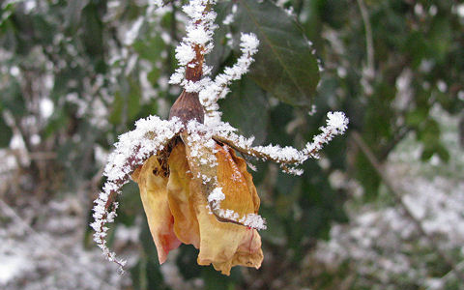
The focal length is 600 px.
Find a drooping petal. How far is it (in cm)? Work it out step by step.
Location: (236, 201)
Opposite edges: (216, 146), (229, 273)
Size in pixels = sqrt((229 - 216)**2 + (273 - 146)**2) = 128 px
Actual size ~ 2.6 cm
Distance from the camera = focal length * actual size / size in pixels = 600 * 2.6 / 128 = 12.2 cm
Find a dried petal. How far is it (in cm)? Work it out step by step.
Location: (157, 206)
Opposite edges: (148, 159), (165, 259)
Size in pixels = sqrt((165 - 148)**2 + (259 - 159)**2) = 101 px
Actual size ~ 2.1 cm
Distance from the camera = focal length * actual size / size in pixels = 600 * 2.1 / 101 = 12.5 cm
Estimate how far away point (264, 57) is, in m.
0.156
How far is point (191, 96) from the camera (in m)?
0.130
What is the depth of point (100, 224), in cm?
11.9
